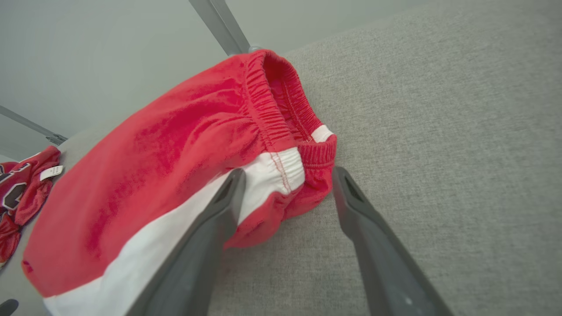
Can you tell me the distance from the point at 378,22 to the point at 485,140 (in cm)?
17.7

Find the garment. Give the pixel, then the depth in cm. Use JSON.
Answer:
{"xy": [175, 145], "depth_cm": 12.9}

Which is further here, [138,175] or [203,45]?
[203,45]

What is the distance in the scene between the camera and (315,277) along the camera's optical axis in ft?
0.42

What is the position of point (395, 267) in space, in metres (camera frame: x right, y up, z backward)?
(0.033, -0.032, -0.062)

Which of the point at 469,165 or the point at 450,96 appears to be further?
the point at 450,96

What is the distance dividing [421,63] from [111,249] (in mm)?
244

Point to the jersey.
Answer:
[21,192]

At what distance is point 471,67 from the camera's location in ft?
0.51

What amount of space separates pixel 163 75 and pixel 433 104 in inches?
28.24

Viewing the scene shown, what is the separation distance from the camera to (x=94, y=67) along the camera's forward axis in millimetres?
635

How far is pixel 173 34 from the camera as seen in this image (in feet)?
1.78

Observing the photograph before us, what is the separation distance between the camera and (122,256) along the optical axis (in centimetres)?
9.5

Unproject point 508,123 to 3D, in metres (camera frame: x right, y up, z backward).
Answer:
(0.138, 0.021, -0.127)

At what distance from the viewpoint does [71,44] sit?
1.871ft

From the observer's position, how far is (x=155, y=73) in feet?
2.12

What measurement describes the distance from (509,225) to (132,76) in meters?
0.85

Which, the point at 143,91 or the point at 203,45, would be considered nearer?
the point at 203,45

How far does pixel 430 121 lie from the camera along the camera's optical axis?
147 millimetres
